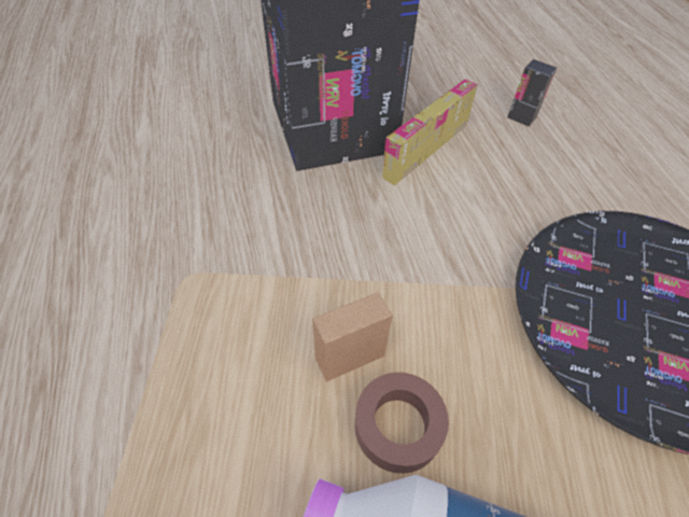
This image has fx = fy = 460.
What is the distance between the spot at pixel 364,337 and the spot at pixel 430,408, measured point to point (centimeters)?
6 centimetres
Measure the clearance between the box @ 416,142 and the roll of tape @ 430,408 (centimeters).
19 centimetres
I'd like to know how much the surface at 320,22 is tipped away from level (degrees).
90°
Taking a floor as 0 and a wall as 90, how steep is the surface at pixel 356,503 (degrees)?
45°
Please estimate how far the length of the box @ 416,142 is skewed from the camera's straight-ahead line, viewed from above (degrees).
40°
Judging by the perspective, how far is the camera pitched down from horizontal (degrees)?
53°
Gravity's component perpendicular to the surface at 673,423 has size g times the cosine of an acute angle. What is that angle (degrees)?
0°
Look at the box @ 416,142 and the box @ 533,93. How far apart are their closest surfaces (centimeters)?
5 centimetres
